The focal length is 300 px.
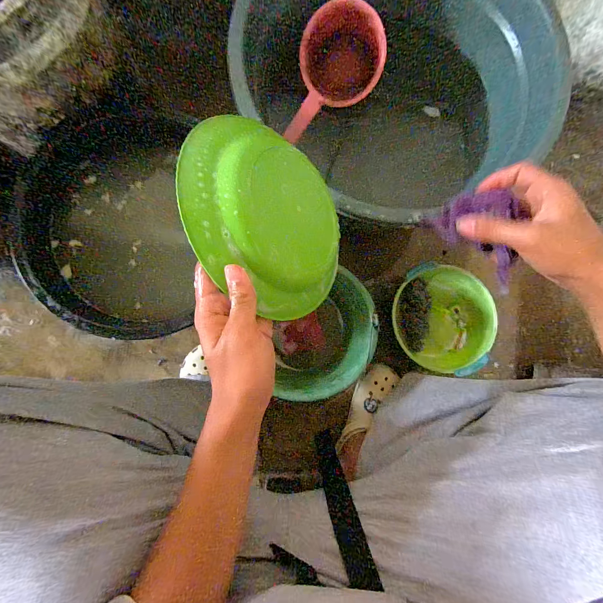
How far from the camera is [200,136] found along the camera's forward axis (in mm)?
254

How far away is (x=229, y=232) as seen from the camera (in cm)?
24.8

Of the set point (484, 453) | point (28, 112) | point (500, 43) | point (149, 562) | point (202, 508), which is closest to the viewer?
point (202, 508)

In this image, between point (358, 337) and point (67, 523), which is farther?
point (358, 337)

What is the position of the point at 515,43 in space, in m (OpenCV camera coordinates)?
(0.362, -0.436, 0.500)

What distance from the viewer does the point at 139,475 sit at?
294mm

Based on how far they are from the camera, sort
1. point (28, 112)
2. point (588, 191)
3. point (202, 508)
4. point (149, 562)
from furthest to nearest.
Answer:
point (588, 191), point (28, 112), point (149, 562), point (202, 508)

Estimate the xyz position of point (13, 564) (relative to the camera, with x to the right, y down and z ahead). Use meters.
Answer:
(-0.215, 0.196, 0.221)

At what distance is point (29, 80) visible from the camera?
14.26 inches

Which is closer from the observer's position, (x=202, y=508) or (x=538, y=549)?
(x=202, y=508)

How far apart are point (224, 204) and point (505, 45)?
24.16 inches

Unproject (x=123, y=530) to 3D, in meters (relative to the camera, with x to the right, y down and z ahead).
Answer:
(-0.163, 0.209, 0.270)

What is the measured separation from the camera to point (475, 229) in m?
0.303

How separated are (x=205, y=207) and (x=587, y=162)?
43.03 inches

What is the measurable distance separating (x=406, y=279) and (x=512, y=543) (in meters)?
0.417

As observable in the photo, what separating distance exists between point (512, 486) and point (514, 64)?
0.647 m

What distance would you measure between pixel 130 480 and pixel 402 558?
0.299 m

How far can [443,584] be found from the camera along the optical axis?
12.47 inches

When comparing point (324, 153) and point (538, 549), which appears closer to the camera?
point (538, 549)

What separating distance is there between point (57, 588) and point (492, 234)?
491 millimetres

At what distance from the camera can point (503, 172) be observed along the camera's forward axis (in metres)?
0.314

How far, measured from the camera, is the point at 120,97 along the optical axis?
45.9cm

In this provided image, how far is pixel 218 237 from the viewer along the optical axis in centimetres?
24.5
